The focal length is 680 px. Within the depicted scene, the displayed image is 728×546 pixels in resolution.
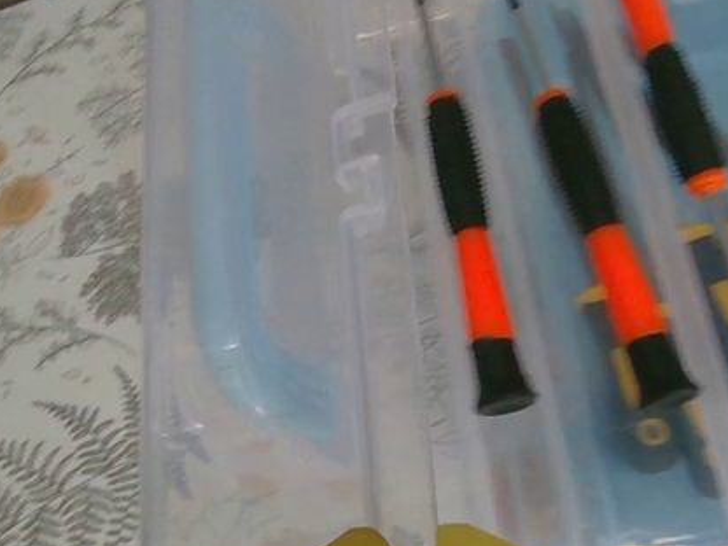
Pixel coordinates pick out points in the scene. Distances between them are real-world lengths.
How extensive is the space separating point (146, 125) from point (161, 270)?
3.62 inches

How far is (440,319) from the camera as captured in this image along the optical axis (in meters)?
0.315

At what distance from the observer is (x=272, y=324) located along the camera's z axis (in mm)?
335

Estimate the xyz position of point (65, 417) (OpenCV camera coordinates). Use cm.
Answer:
(-14.5, 7.1, 33.9)

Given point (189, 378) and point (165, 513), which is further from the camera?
point (189, 378)

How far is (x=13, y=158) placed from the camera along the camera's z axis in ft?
1.336

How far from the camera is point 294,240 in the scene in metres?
0.351

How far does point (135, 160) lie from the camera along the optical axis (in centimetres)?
39.3

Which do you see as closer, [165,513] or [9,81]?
[165,513]

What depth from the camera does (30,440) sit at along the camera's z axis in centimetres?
33.8

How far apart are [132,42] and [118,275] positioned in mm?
153

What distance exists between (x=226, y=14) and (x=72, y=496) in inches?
10.82

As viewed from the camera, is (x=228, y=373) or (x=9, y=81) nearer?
(x=228, y=373)

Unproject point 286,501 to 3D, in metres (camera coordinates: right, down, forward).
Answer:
(-0.035, 0.103, 0.305)

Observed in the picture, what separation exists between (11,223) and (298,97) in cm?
17.2

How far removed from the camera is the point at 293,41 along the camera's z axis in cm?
40.0

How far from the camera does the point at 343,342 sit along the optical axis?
324mm

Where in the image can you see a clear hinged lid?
(287, 245)
